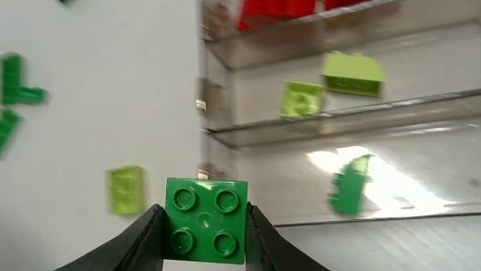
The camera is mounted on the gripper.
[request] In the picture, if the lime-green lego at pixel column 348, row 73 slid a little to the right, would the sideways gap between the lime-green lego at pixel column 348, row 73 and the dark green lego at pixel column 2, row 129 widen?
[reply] Yes.
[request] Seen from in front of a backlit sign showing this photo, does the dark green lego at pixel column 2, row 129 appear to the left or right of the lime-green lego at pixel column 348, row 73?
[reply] Left.
